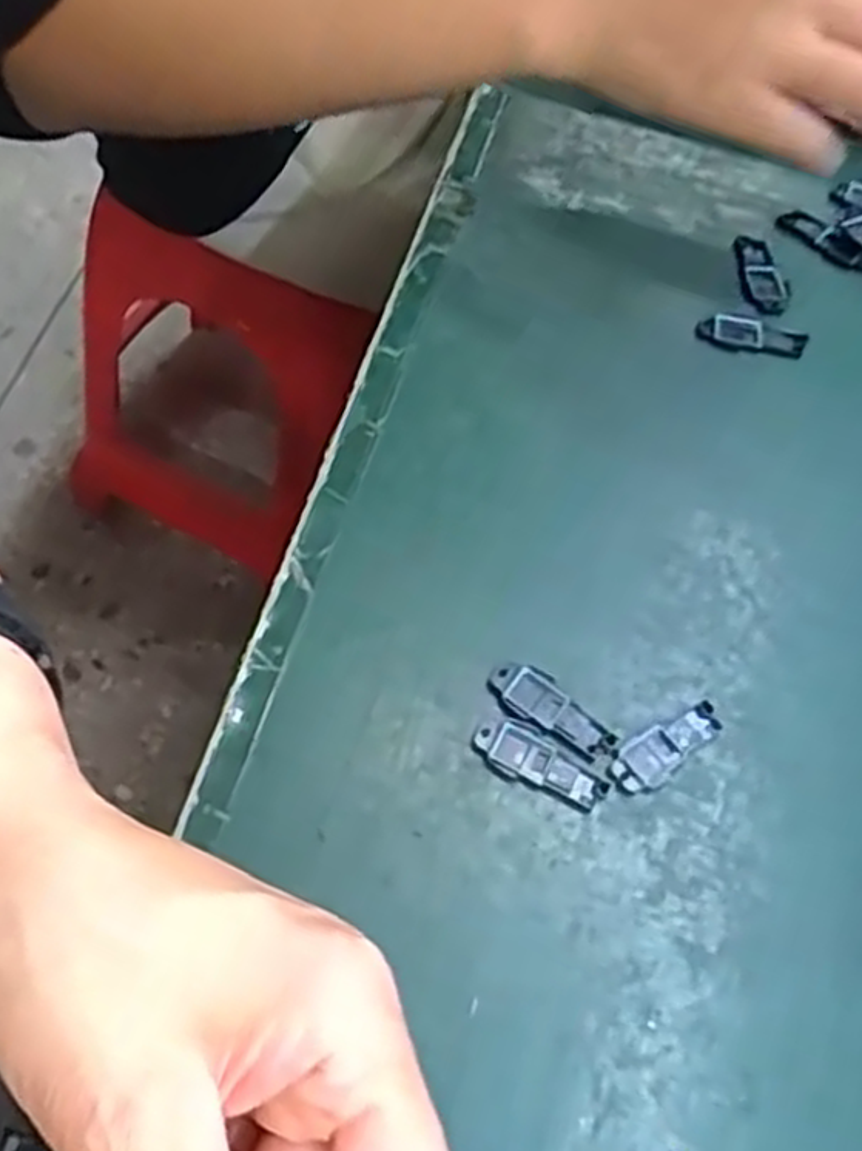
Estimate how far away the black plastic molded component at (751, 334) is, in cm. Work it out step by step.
Edges: (695, 328), (808, 342)
Actual size ~ 4.4 cm
Apparent size = sqrt((808 - 695)**2 + (342 - 328)**2) = 114 px
Focal length ~ 1080 px
Distance = focal length * actual size / apparent size = 1080 * 4.4 / 114 = 41.7 cm
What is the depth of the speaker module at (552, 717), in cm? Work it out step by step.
Edges: (492, 674), (616, 746)
Actual size ~ 4.3 cm
Apparent size = sqrt((616 - 492)**2 + (746 - 674)**2) = 143 px
Distance = focal length * actual size / apparent size = 1080 * 4.3 / 143 = 32.5 cm
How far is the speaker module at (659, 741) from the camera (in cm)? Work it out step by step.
Edges: (613, 780), (720, 723)
Actual size ~ 3.6 cm
Apparent size = sqrt((720 - 613)**2 + (780 - 723)**2) = 121 px
Distance = focal length * actual size / apparent size = 1080 * 3.6 / 121 = 32.1 cm
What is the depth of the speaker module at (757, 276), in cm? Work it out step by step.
Edges: (753, 237), (767, 316)
Actual size ~ 3.2 cm
Apparent size = sqrt((767 - 753)**2 + (316 - 237)**2) = 80 px
Distance = focal length * actual size / apparent size = 1080 * 3.2 / 80 = 43.2 cm
